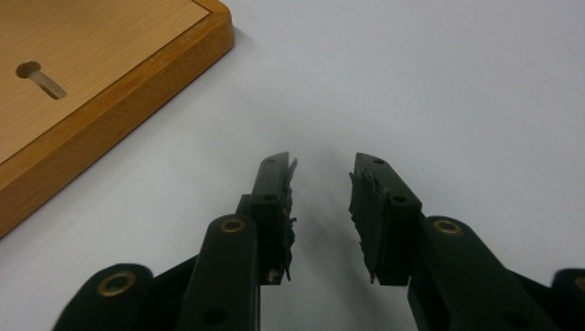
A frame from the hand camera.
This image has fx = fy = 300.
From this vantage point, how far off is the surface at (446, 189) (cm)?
about 13.8 cm
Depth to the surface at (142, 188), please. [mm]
about 131 mm
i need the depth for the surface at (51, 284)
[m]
about 0.113 m
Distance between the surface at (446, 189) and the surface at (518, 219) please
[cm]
about 3.4 cm
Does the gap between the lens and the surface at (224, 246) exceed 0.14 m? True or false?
false
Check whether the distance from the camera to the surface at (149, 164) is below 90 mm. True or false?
false
